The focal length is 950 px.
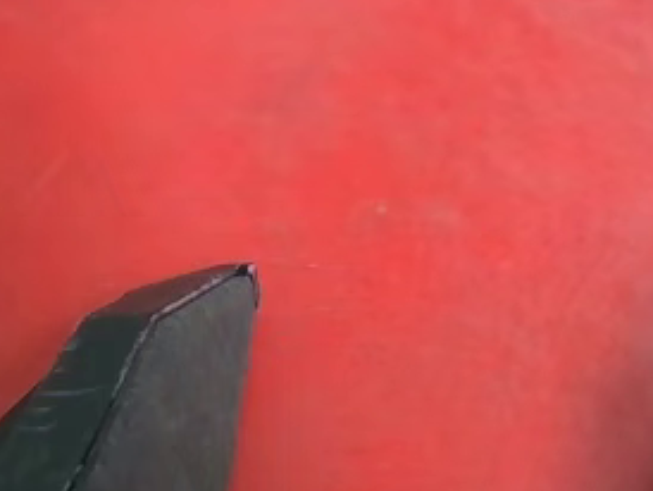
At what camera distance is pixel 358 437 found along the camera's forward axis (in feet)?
0.344

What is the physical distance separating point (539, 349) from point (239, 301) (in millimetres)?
38

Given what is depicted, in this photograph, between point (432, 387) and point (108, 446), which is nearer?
point (108, 446)

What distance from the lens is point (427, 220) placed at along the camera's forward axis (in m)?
0.120

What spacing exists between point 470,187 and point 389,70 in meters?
0.023

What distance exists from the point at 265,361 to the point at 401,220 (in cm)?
2.5

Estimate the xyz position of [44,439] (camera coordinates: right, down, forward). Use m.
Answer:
(-0.019, 0.013, 0.070)

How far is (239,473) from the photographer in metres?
0.102

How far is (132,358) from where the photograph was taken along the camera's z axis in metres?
0.076

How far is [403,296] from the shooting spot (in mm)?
115

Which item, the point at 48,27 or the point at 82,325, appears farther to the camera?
the point at 48,27

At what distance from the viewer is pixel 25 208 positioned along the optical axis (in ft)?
0.374

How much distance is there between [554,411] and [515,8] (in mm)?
67

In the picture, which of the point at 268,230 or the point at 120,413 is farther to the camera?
the point at 268,230

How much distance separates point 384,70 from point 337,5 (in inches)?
0.56

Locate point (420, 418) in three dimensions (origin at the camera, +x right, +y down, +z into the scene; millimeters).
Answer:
(11, 20, 107)

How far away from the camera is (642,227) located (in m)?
0.120

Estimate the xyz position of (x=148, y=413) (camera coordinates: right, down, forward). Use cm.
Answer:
(-1.3, 1.3, 7.6)

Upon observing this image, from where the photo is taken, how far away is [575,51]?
140 mm

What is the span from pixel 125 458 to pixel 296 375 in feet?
0.128

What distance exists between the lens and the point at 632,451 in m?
0.106
